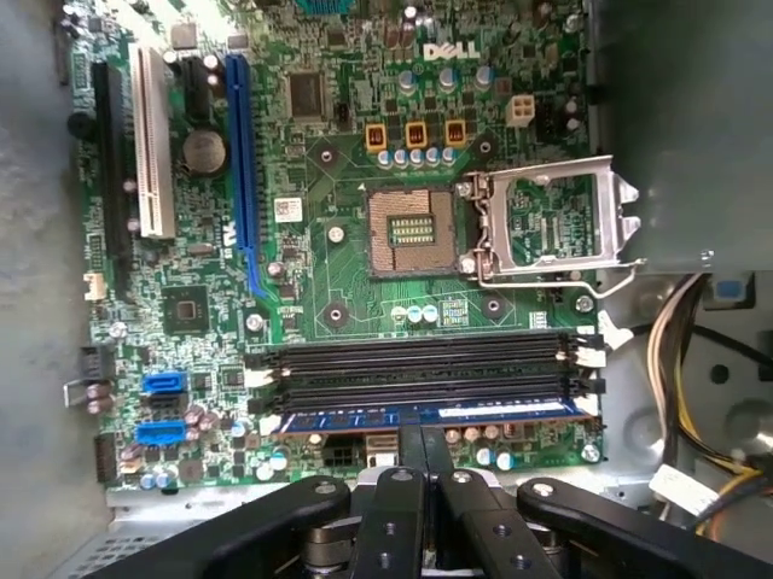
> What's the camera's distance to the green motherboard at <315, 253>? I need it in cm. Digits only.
22.8
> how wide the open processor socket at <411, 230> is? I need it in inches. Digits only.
1.5
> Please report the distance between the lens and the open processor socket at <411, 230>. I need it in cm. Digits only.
22.6
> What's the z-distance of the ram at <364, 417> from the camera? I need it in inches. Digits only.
8.4
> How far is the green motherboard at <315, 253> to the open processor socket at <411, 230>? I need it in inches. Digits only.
1.8
